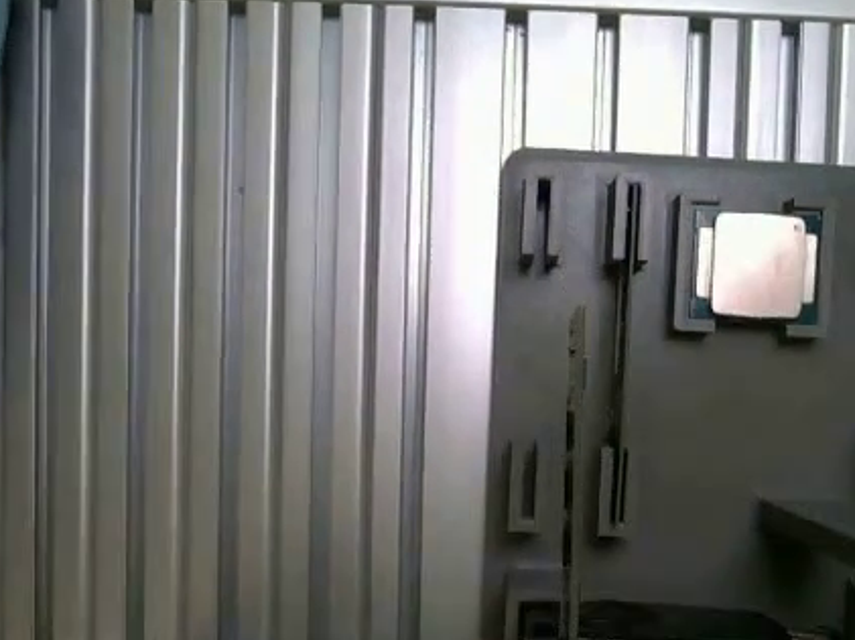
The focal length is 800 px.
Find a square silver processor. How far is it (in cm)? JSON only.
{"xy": [752, 265], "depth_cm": 32.5}
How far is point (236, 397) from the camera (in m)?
0.35
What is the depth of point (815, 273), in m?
0.33
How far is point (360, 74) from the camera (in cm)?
34.2
